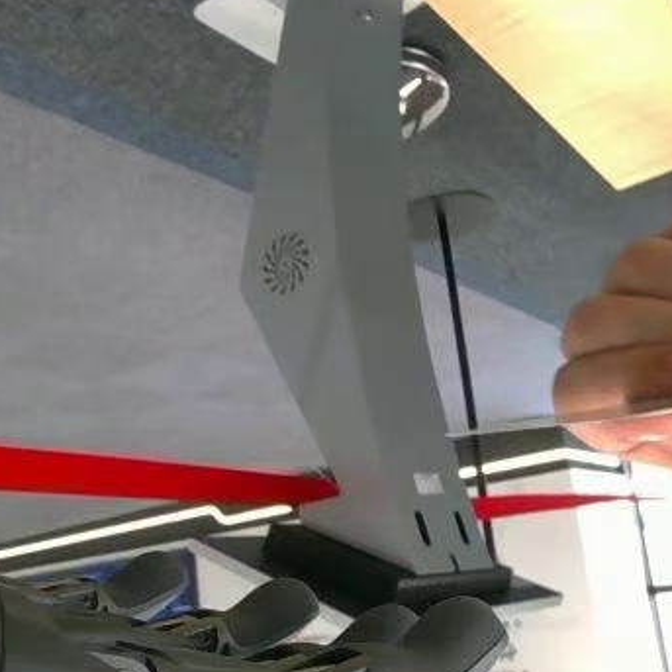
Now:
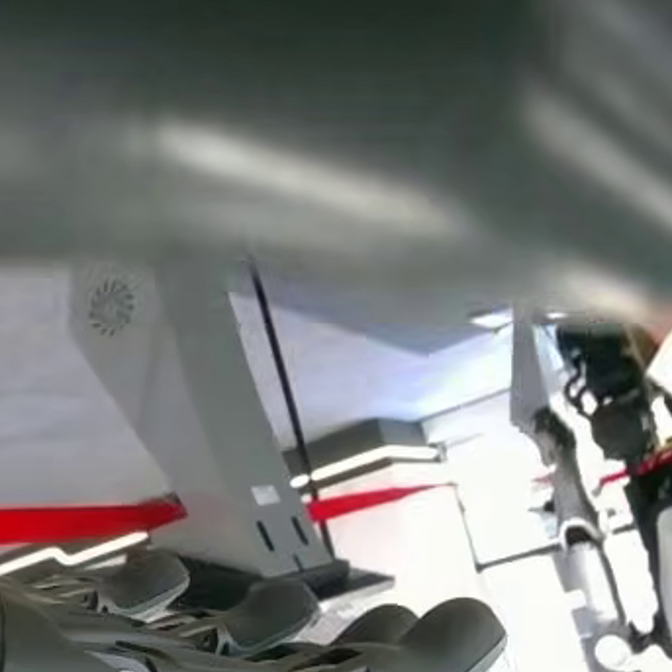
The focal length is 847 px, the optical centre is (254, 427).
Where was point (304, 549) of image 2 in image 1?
[464, 549]
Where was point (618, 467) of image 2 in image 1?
out of view
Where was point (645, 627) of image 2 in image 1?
out of view
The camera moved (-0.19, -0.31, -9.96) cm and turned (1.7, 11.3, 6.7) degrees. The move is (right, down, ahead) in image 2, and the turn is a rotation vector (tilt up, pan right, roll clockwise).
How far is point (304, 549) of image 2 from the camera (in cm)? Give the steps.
In image 1: (464, 549)
Lens distortion: small
Corrected for the turn = (464, 549) rotated by (-1.7, -11.3, -6.7) degrees = (307, 556)
Disparity in y = 556 - 549 = 7 px, too small to triangulate
Depth: about 126.2 cm
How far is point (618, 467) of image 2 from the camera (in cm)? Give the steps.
In image 1: out of view, so can't triangulate
Depth: about 194.1 cm
